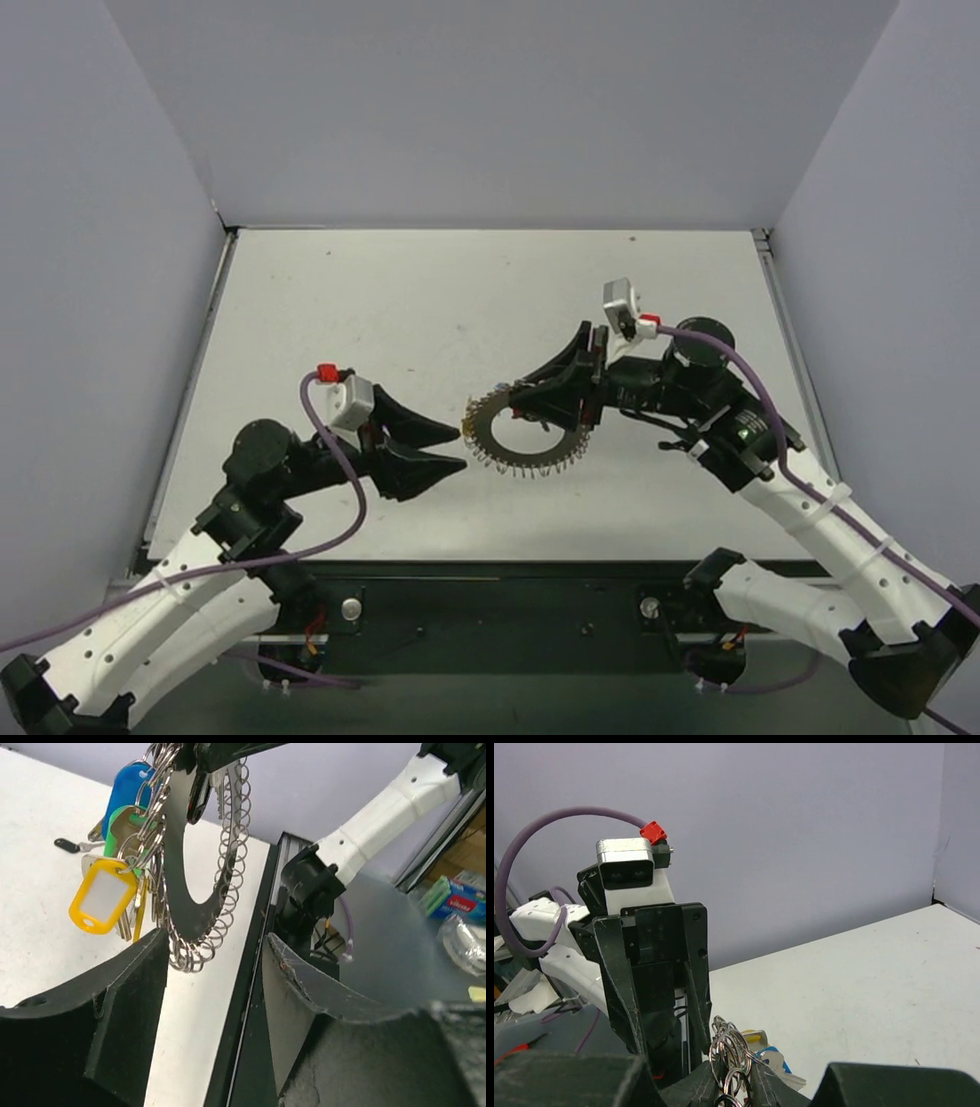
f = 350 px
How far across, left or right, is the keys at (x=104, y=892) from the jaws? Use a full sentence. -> The TCP must translate sideways to align with the keys at (x=104, y=892), by 4.7 cm to the left.
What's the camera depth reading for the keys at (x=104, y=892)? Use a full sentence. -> The camera's distance to the keys at (x=104, y=892) comes out to 14.9 cm.
